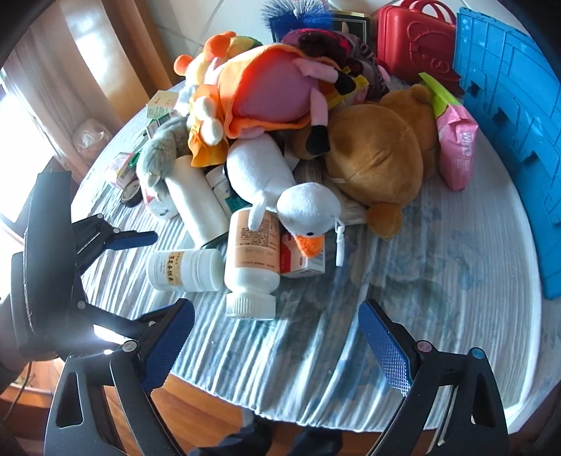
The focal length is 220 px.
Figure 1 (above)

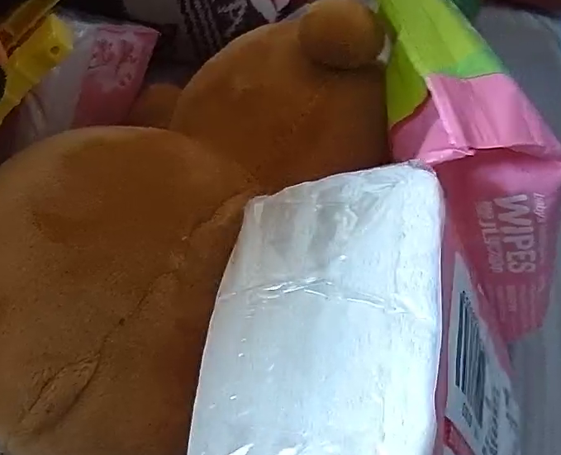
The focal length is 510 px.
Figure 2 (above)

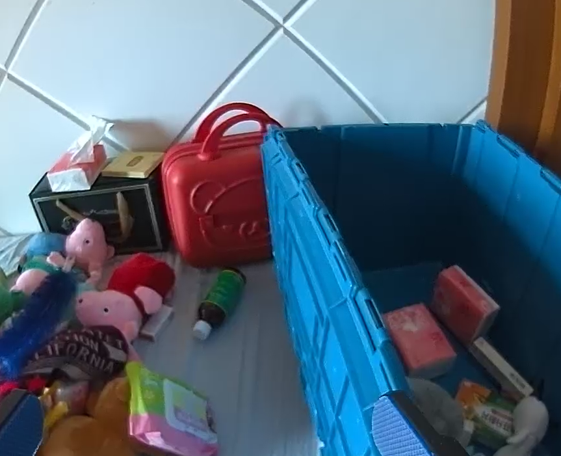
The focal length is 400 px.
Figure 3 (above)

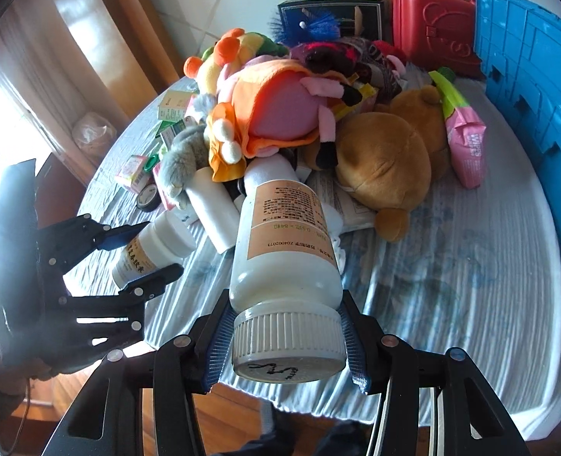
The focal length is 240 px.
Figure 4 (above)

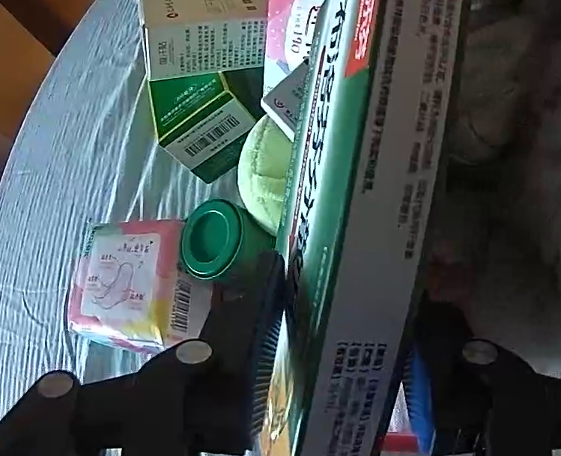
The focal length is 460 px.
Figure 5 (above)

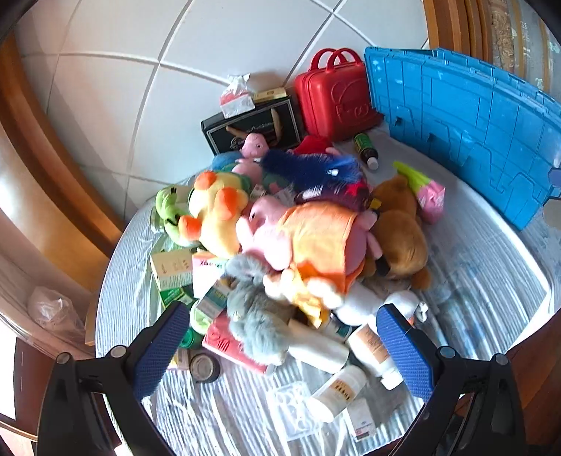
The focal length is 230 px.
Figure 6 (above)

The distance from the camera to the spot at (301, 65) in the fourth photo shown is 17.5cm.
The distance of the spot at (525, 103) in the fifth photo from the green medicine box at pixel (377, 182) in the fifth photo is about 5.0cm.
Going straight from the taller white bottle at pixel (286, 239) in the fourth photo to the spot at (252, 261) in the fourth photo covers 1.6cm.
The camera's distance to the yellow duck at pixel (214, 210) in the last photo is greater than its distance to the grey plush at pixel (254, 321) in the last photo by 7.5cm.
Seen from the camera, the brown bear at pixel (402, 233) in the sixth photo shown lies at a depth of 29.5cm.
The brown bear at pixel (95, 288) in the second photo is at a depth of 10.7cm.
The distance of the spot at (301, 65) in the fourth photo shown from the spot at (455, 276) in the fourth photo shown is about 27.4cm.
